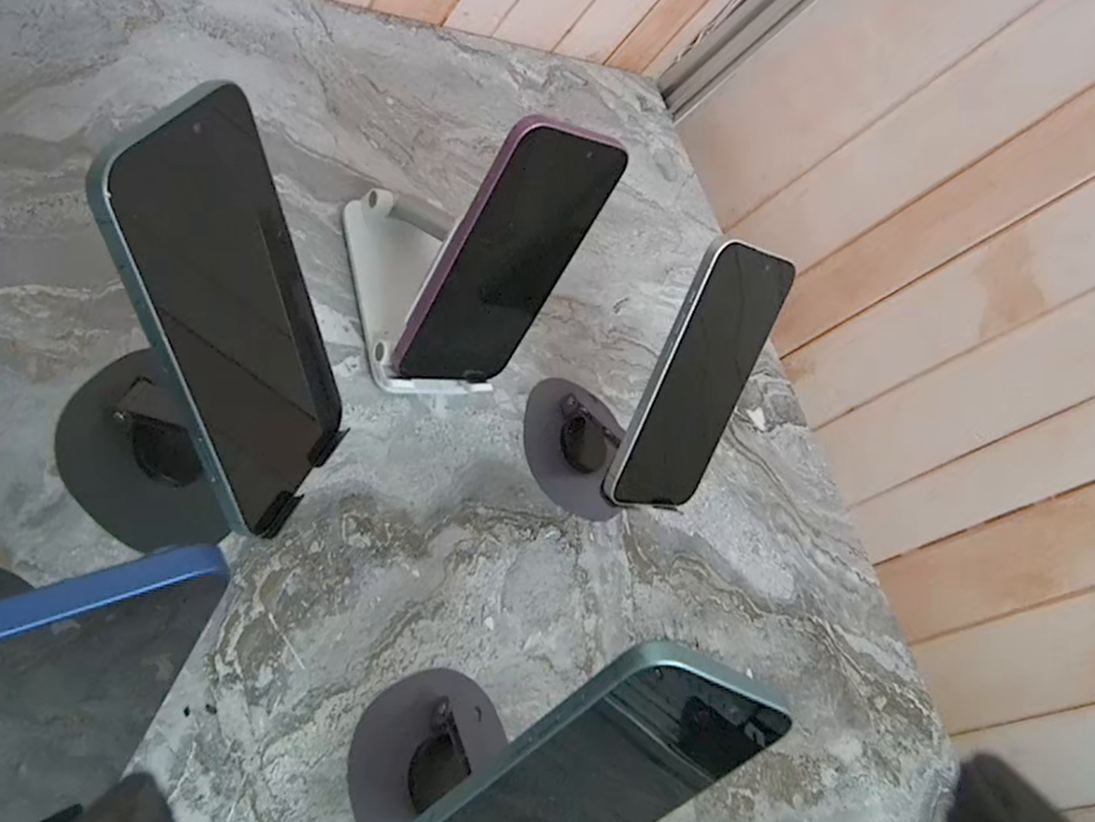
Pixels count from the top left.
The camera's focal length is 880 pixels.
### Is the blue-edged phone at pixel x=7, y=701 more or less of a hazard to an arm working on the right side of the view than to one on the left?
less

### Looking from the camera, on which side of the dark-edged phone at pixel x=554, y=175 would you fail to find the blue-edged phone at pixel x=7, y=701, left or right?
right

